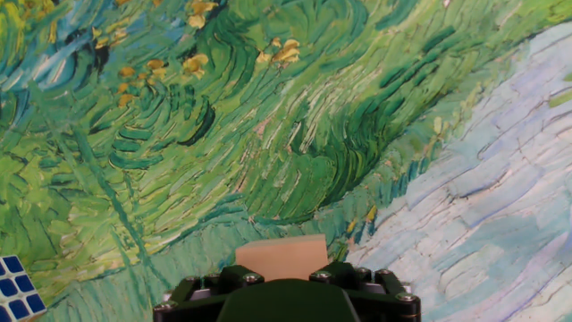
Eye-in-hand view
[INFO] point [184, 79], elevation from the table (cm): 0.0
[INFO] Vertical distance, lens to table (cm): 32.6
